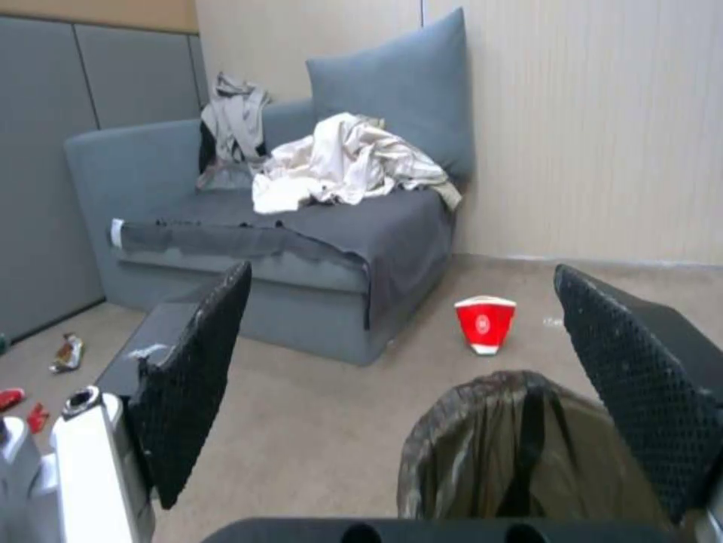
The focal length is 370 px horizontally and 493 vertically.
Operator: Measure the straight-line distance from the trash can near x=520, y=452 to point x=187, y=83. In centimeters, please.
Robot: 201.5 cm
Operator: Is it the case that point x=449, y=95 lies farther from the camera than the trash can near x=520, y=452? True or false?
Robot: true
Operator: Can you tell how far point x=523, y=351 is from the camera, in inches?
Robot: 37.6 in
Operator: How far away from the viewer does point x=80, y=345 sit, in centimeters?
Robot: 127.3 cm
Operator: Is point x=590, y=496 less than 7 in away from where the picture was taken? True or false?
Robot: false
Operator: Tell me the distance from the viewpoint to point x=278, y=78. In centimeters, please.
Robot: 175.2 cm
